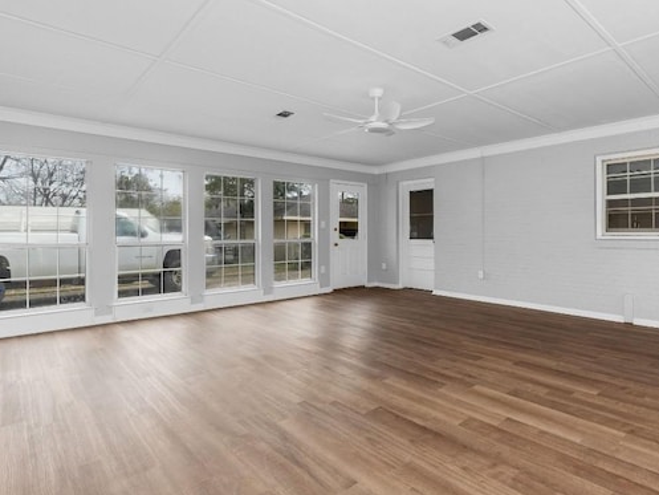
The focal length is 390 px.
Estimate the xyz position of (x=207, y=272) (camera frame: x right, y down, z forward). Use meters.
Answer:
(-1.93, 0.40, 6.42)

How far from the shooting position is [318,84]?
3766mm

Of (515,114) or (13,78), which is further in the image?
(515,114)

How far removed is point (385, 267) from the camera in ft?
27.9

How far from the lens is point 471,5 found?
7.90 ft

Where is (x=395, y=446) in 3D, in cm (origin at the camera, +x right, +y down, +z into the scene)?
(39, 113, 221)

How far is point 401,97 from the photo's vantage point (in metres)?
4.05

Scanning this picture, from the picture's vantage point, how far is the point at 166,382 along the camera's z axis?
3307 mm

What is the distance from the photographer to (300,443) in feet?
7.51

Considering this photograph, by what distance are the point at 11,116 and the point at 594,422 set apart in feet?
21.5

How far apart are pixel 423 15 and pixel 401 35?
285 mm

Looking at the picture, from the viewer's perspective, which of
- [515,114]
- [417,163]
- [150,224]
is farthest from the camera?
[417,163]

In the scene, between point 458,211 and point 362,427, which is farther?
point 458,211

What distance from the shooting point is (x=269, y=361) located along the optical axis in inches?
147

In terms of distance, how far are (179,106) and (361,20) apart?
2792 mm

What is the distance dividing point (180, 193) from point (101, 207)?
1100 mm

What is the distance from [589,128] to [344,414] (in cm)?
513

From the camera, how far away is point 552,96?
12.9 feet

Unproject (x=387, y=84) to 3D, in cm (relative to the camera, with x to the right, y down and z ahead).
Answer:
(58, -159, 371)

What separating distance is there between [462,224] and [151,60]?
17.4 feet

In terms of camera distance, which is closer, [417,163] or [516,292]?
[516,292]

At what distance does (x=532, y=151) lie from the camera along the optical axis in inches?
228

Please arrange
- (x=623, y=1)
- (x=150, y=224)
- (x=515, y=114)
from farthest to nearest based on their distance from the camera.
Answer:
(x=150, y=224), (x=515, y=114), (x=623, y=1)
